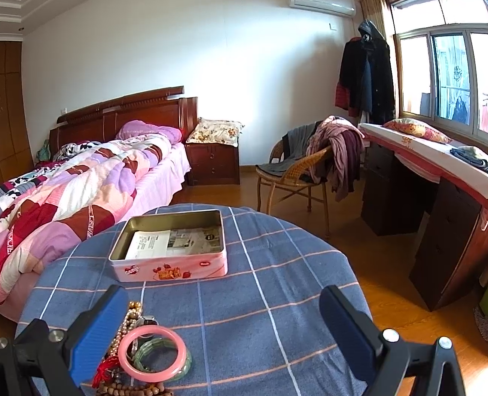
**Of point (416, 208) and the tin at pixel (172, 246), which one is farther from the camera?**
point (416, 208)

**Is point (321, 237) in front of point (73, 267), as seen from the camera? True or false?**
false

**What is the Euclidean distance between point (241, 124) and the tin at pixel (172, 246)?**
2214 mm

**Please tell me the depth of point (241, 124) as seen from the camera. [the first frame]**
2443 mm

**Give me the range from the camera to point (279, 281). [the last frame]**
340 mm

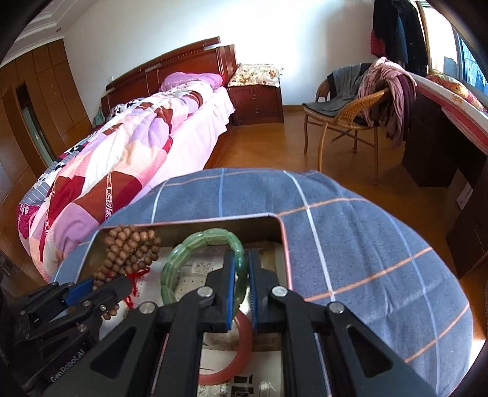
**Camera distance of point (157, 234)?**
168 mm

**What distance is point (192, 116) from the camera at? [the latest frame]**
1068 mm

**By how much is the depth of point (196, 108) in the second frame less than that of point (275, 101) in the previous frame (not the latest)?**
1325 mm

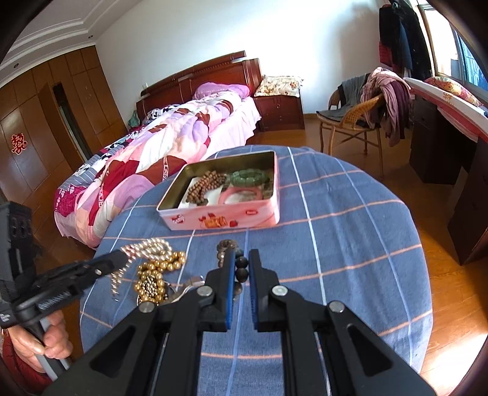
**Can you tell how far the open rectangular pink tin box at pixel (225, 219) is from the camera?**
275 mm

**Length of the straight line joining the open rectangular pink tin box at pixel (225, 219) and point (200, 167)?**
172 mm

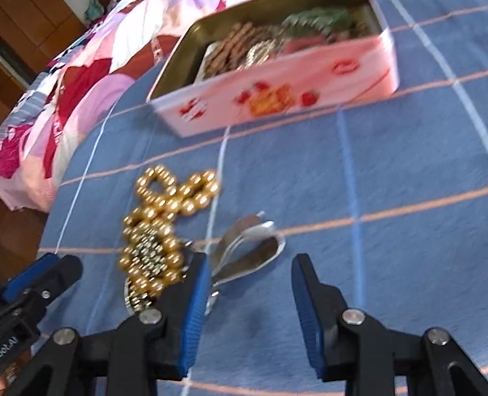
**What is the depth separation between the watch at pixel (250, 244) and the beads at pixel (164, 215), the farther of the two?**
39 mm

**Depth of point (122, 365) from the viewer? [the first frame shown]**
165 mm

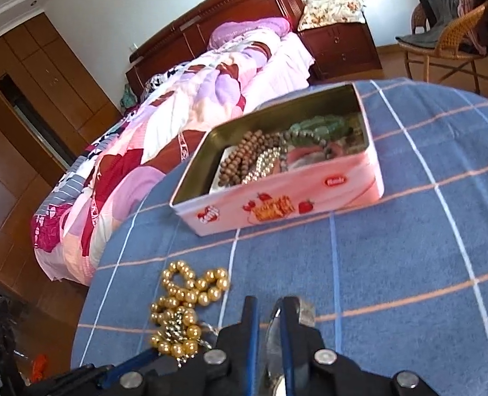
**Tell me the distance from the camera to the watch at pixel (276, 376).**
122 mm

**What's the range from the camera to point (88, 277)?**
819 mm

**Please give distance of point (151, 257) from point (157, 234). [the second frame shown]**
23 mm

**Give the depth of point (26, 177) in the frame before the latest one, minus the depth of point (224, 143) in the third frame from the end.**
-379 mm

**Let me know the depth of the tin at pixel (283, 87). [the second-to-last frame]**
190 mm

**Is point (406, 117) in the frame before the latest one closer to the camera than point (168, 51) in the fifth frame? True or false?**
true

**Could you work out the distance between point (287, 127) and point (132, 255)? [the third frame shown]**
2190 mm

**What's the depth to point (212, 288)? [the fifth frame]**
210 mm

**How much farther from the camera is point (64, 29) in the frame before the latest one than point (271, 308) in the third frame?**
2442 mm

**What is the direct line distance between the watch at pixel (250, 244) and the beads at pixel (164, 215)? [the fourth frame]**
73 mm

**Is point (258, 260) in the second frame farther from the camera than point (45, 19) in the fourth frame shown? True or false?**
false

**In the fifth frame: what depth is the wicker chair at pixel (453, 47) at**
659 mm

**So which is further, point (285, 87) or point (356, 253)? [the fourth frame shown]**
point (285, 87)

